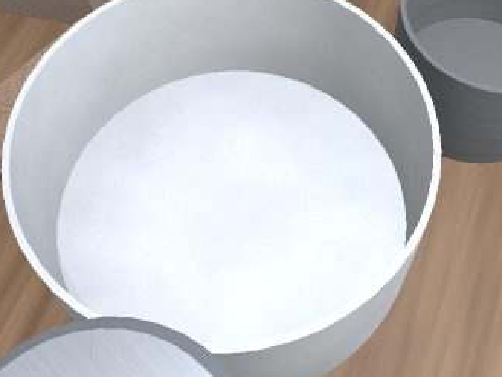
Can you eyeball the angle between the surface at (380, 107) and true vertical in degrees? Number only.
0
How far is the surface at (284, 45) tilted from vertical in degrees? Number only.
0
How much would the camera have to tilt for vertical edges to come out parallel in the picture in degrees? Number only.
63
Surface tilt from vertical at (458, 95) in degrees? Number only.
0
